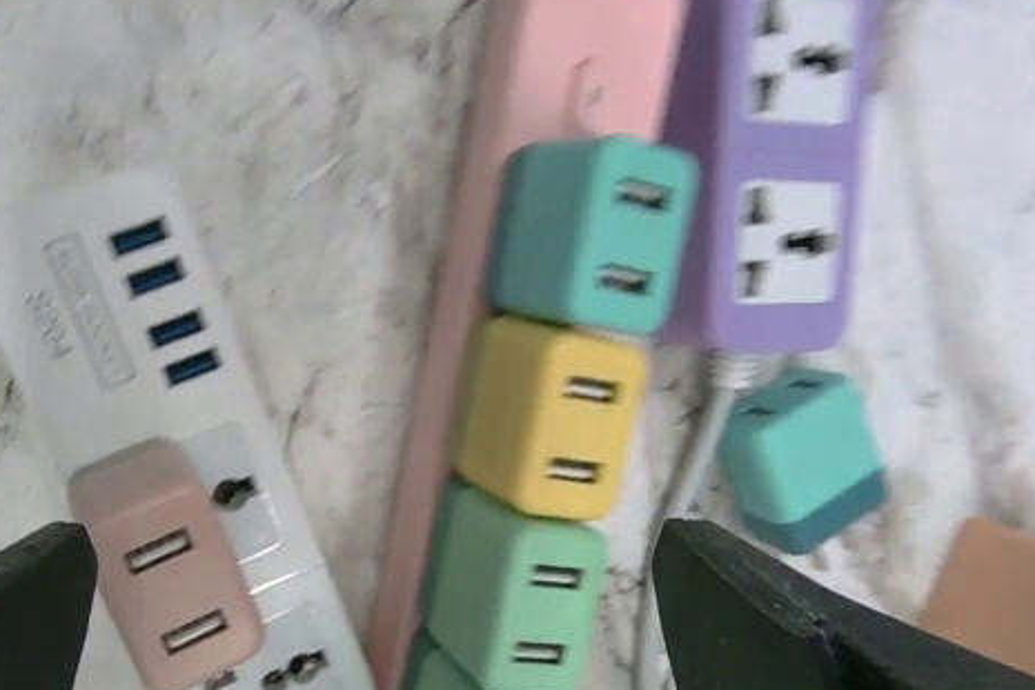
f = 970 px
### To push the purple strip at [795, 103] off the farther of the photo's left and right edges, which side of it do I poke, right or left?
right

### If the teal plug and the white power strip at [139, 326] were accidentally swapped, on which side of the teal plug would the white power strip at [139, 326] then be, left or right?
right

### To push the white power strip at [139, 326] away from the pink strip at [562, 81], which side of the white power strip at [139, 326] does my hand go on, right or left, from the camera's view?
right

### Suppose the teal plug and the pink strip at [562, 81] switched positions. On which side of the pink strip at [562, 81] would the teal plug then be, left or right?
left

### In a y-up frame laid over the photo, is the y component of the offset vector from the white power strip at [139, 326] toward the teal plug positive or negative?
negative

